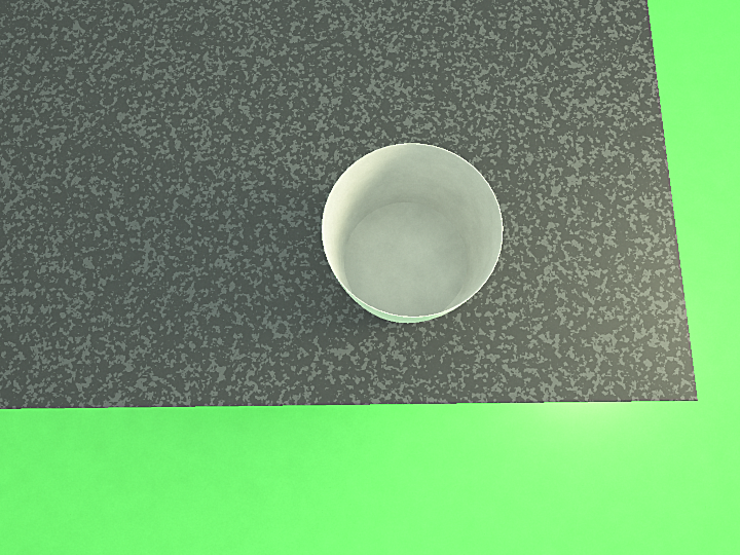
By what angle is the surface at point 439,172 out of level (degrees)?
86°
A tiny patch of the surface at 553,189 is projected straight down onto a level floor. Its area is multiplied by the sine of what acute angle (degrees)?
90°
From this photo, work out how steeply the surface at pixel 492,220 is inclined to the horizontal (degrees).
87°
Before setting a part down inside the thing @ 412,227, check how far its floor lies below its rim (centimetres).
20.2 centimetres
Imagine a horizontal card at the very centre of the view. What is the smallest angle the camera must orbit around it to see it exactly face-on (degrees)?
12°
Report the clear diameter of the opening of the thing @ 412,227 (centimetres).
24.8 centimetres
